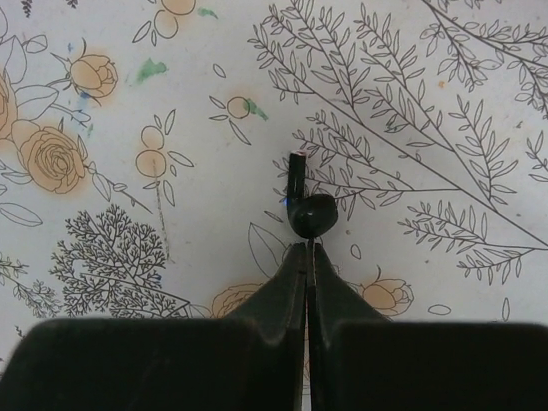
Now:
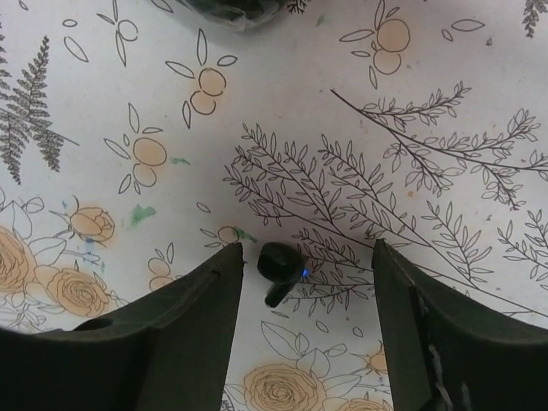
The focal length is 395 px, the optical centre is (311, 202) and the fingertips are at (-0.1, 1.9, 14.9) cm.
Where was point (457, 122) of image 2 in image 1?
[501, 9]
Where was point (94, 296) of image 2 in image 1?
[70, 166]
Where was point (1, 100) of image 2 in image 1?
out of view
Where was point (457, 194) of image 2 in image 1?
[490, 91]
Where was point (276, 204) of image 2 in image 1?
[298, 77]
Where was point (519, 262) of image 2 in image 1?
[545, 184]
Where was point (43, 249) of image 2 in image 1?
[30, 99]
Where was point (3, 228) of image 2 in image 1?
out of view
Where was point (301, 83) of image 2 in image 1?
out of view
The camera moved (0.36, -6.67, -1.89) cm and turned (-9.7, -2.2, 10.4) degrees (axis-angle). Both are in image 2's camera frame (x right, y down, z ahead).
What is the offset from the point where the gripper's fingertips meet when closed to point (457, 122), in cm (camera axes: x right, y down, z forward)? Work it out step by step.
In image 1: (501, 9)
Lens distortion: small
With the camera's turn undone = (501, 9) rotated by (9.7, 2.2, -10.4) degrees = (493, -126)
Shift in y = -126 - 122 = -248 px
Pixels from centre = -126 - 202 = -328 px
Depth = (focal length * move down - pixels from centre * move ahead) / shift = (395 * (-6.67) - (-328) * (-1.89)) / (-248) = (-2634.65 - 619.92) / (-248) = -3254.57 / (-248) = 13.1 cm
Right of the camera = (x - centre x) * depth / focal length = (457 - 311) * 13.1 / 395 = 4.8 cm
Down from the camera = (y - centre y) * depth / focal length = (122 - 202) * 13.1 / 395 = -2.7 cm
Offset = (right, down, depth) - fingertips = (4.8, -2.7, 13.1) - (-0.1, 1.9, 14.9) = (4.9, -4.6, -1.8) cm
Between the fingers? no
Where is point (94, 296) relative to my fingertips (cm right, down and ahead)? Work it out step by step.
In image 1: (70, 166)
Lens distortion: small
With the camera's turn undone = (70, 166) rotated by (9.7, 2.2, -10.4) degrees = (77, 142)
Shift in y = 142 - 296 = -154 px
Pixels from centre = 142 - 202 = -60 px
Depth = (focal length * move down - pixels from centre * move ahead) / shift = (395 * (-6.67) - (-60) * (-1.89)) / (-154) = (-2634.65 - 113.4) / (-154) = -2748.05 / (-154) = 17.8 cm
Right of the camera = (x - centre x) * depth / focal length = (94 - 311) * 17.8 / 395 = -9.8 cm
Down from the camera = (y - centre y) * depth / focal length = (296 - 202) * 17.8 / 395 = 4.2 cm
Offset = (right, down, depth) - fingertips = (-9.8, 4.2, 17.8) - (-0.1, 1.9, 14.9) = (-9.7, 2.3, 2.9) cm
Between the fingers? no
